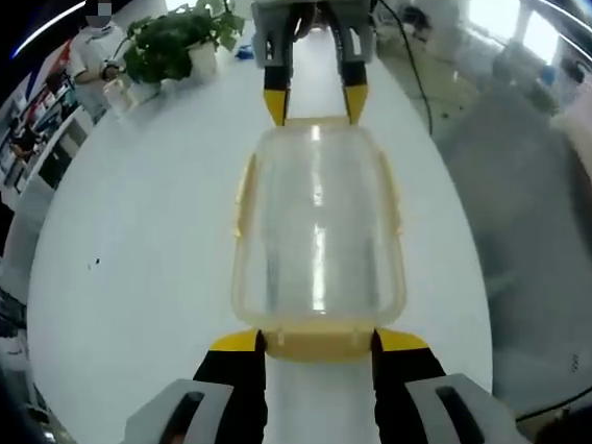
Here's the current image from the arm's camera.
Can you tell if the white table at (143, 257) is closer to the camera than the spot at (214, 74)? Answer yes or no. yes
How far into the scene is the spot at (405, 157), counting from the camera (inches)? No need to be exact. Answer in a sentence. From the viewpoint of this photo, the spot at (405, 157) is 11 inches away.
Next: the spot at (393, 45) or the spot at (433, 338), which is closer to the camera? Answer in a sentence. Of the two, the spot at (393, 45) and the spot at (433, 338), the one nearest the camera is the spot at (433, 338).
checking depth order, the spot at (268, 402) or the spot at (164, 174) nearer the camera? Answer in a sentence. Between the spot at (268, 402) and the spot at (164, 174), the one that comes first in depth is the spot at (268, 402).
